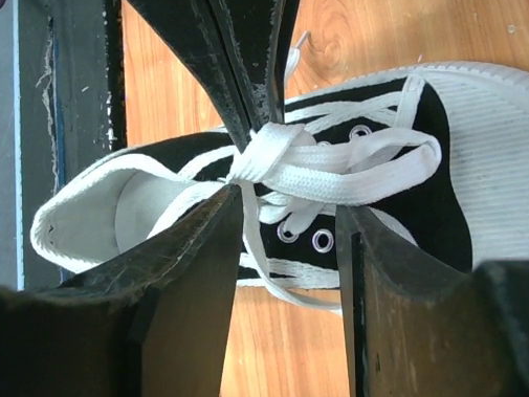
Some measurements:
* **the shoe seen at x=459, y=146 lateral displacement:** Right: 2.3 inches.
* **the shoe seen at x=459, y=146 camera depth:** 6.2 inches.
